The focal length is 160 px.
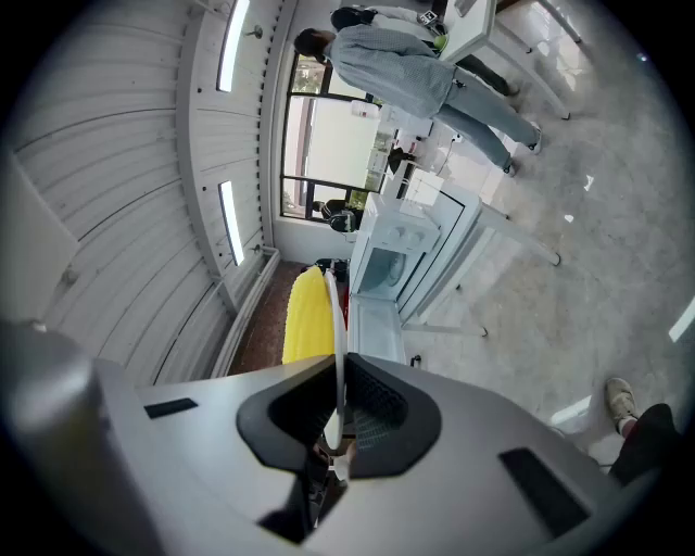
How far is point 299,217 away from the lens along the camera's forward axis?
3.694 m

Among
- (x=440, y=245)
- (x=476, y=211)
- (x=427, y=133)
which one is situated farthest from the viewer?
(x=427, y=133)

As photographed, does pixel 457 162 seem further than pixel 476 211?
Yes

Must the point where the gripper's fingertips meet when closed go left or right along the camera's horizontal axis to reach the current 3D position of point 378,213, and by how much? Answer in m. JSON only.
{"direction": "right", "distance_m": 0.108}

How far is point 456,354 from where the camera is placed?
1182 millimetres

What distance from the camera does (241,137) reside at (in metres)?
1.785

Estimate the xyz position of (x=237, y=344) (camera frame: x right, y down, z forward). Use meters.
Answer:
(-1.845, 1.145, 2.340)

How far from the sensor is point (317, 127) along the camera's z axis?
95.22 inches

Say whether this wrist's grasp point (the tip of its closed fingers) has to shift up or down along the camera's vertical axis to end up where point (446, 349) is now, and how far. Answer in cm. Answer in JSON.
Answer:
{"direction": "down", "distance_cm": 61.9}

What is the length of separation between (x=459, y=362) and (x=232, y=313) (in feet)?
11.261

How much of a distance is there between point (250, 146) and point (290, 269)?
2.797 meters

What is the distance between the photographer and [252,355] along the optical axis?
2394 mm

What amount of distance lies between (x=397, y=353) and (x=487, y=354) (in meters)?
0.867

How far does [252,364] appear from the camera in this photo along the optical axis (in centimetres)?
229.6

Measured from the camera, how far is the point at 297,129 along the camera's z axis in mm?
2430

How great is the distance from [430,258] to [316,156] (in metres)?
3.334

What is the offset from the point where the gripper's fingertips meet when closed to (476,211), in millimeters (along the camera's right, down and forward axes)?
(382, -244, 281)

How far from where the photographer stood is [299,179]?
310.5 centimetres

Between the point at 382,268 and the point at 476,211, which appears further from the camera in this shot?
the point at 382,268

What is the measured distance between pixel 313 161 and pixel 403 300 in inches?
131.87

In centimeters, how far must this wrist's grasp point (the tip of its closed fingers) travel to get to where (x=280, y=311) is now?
338.9

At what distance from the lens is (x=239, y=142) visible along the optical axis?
1798 mm

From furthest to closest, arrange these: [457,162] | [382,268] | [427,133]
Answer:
[427,133] → [457,162] → [382,268]

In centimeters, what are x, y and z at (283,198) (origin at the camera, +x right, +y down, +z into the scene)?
(-144.4, -179.3, 340.5)

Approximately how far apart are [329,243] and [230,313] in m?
2.614

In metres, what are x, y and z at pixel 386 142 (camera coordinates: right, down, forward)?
(0.732, -2.530, 2.553)

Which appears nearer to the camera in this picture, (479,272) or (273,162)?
(479,272)
